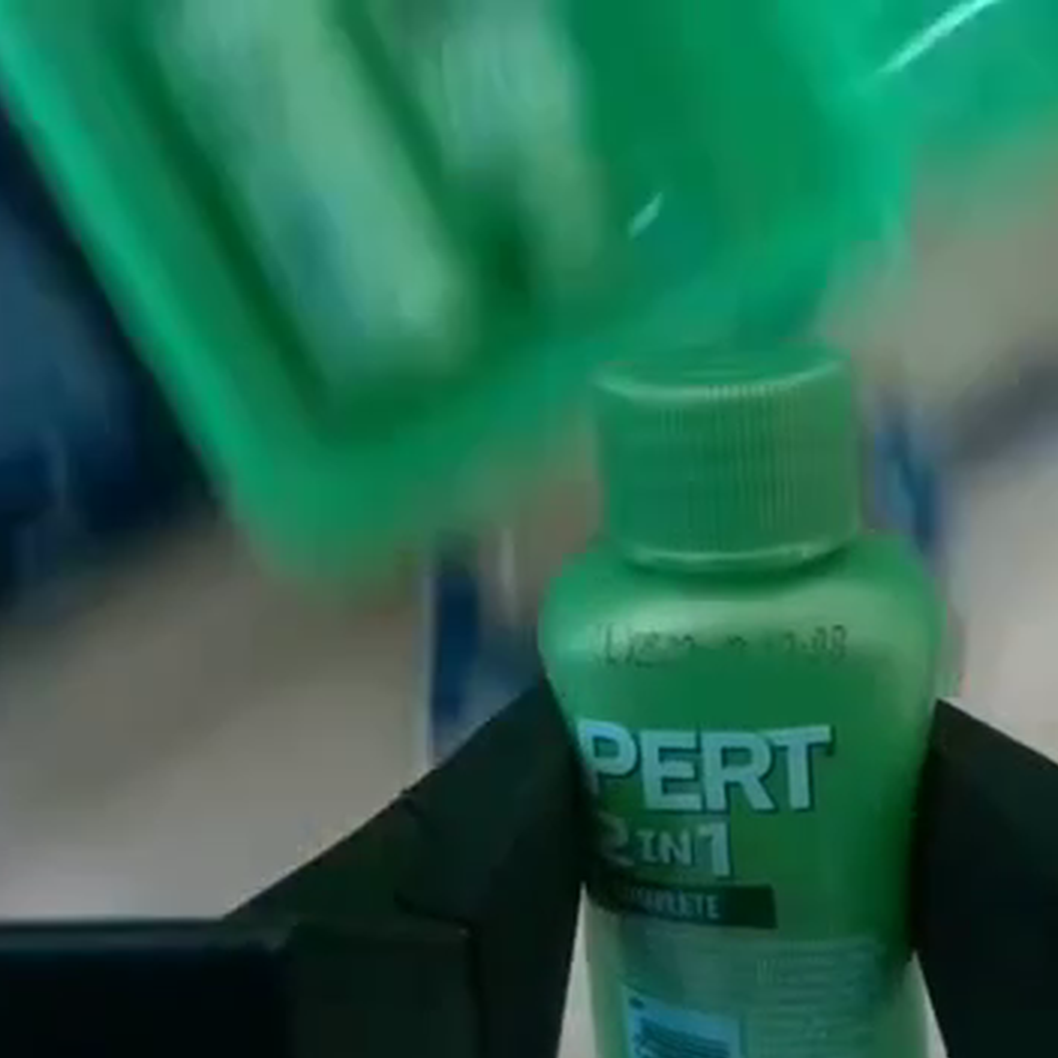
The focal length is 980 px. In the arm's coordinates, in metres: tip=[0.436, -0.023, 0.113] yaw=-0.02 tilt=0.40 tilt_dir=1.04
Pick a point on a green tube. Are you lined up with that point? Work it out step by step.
Green tube: pixel (731, 755)
Where the gripper would land: (732, 719)
Error right in the picture: about -0.008 m
Error up in the picture: about 0.002 m
Picture right, in the arm's axes = (cos(yaw), sin(yaw)) = (cos(-0.02), sin(-0.02)) = (1.000, -0.020)
Picture up, in the arm's axes = (-sin(yaw), cos(yaw)) = (0.020, 1.000)
Move = error right * picture right + error up * picture up = -0.008 * (1.000, -0.020) + 0.002 * (0.020, 1.000) = (-0.008, 0.002) m
Target = tip + move = (0.436, -0.023) + (-0.008, 0.002) = (0.428, -0.021) m
Length of the move = sqrt((-0.008)^2 + 0.002^2) = 0.008 m
Lined up (within 0.02 m)? 0.008 < 0.02, so yes
